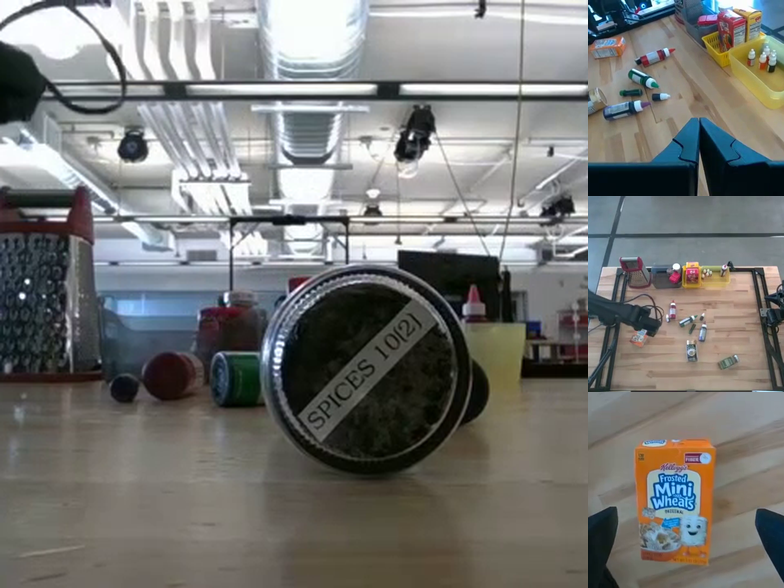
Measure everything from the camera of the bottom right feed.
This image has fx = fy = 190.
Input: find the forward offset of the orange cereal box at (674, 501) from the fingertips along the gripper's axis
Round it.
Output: About 0.07 m.
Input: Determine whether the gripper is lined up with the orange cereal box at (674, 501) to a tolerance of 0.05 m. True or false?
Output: true
